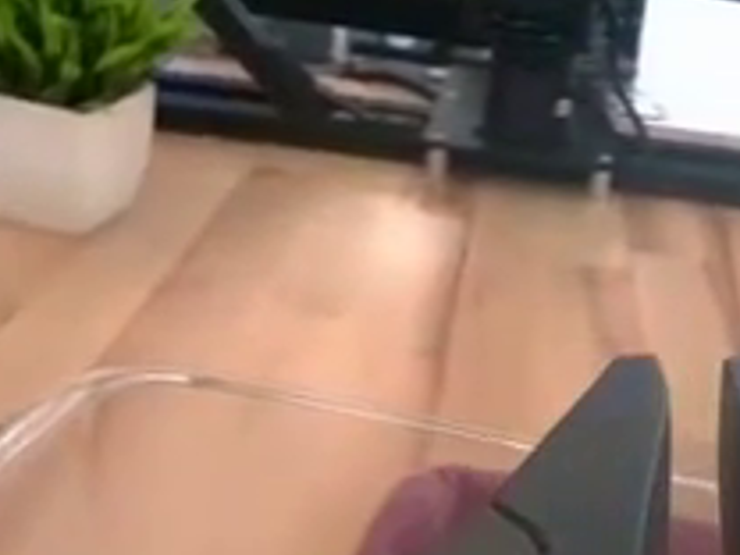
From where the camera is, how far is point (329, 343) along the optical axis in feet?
1.729

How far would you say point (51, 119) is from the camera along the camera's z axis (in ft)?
1.889

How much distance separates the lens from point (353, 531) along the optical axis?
0.406 metres

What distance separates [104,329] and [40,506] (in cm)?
12.5

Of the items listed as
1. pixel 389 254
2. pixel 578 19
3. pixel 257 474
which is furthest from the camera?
pixel 578 19

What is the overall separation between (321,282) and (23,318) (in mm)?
135

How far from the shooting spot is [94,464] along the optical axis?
1.420ft

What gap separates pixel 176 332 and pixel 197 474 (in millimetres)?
106

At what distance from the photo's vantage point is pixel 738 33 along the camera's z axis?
1.157 meters

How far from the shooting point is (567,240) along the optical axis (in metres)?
0.656

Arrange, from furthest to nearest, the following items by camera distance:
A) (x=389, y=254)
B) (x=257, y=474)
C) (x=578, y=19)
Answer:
(x=578, y=19)
(x=389, y=254)
(x=257, y=474)

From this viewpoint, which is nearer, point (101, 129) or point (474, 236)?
point (101, 129)

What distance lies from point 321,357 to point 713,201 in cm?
34.1

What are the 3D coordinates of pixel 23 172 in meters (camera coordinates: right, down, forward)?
(-0.162, -0.052, 0.595)

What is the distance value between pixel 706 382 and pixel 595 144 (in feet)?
0.855

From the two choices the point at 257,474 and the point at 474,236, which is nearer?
the point at 257,474

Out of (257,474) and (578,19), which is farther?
(578,19)

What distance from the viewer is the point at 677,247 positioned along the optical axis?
65.9 centimetres

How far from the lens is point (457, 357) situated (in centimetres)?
52.0

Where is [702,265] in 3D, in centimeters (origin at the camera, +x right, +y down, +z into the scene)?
(19.1, -0.7, 64.0)

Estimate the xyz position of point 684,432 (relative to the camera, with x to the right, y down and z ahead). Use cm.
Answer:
(13.3, 6.6, 47.7)

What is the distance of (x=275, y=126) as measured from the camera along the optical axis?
765 millimetres

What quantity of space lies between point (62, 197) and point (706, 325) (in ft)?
1.063
